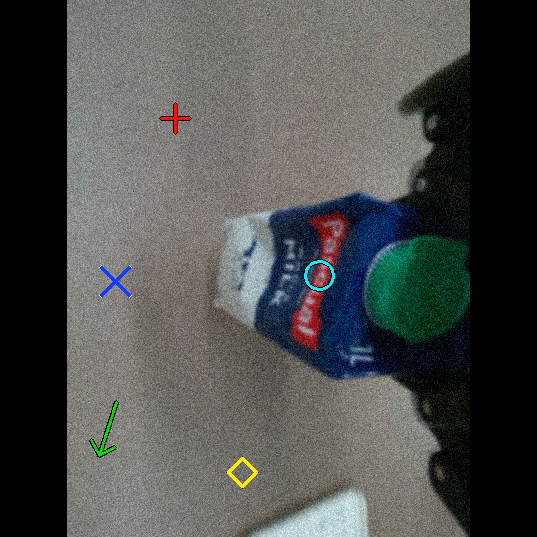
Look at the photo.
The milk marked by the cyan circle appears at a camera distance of 5 inches.
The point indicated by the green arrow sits 14 inches from the camera.
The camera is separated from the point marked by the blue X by 14 inches.
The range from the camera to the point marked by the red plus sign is 15 inches.
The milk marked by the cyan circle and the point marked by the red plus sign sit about 13 inches from each other.
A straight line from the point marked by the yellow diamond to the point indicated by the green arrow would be 7 inches long.
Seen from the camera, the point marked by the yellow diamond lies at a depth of 17 inches.
